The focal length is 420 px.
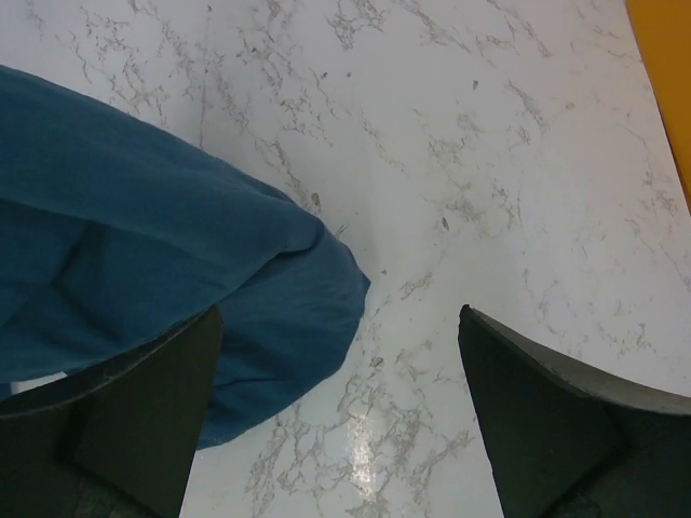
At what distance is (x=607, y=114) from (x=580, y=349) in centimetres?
27.5

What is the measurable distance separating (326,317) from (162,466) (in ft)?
0.784

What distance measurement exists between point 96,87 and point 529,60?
473 mm

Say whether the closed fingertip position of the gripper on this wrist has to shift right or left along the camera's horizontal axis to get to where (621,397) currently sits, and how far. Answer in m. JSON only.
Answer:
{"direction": "right", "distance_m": 0.050}

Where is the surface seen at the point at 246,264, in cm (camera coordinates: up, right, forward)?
(-0.3, -5.0, 21.7)

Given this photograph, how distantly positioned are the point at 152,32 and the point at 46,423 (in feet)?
1.605

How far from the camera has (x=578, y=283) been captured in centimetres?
41.3

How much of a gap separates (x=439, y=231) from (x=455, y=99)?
15.8 centimetres

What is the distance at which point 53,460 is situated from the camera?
64mm

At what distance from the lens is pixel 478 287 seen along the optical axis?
40.0 cm

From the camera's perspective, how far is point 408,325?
0.383 metres

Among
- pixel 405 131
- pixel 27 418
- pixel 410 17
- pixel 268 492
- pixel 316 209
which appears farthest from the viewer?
pixel 410 17

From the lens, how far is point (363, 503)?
337 millimetres

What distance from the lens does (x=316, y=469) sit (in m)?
0.340

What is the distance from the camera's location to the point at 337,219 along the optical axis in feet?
1.326

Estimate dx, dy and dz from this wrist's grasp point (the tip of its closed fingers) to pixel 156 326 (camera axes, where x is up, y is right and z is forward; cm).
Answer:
(-1.7, -10.5, 9.1)

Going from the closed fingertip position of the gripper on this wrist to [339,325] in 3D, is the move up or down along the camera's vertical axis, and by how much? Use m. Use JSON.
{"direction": "down", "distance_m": 0.034}

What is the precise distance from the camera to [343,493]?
33.7cm

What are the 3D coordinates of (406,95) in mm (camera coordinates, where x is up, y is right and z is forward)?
(178, 68, 454)

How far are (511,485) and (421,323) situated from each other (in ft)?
0.923

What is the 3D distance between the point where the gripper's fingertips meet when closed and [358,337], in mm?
231

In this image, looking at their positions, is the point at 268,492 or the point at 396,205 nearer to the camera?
the point at 268,492

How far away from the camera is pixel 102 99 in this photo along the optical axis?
0.413 metres

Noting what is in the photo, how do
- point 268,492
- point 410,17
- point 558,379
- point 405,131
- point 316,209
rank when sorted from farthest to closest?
point 410,17 → point 405,131 → point 316,209 → point 268,492 → point 558,379

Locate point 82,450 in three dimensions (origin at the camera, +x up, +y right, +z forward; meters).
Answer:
(-0.032, -0.044, 0.071)

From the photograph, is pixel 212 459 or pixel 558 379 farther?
pixel 212 459

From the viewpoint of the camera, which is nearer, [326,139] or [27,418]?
[27,418]
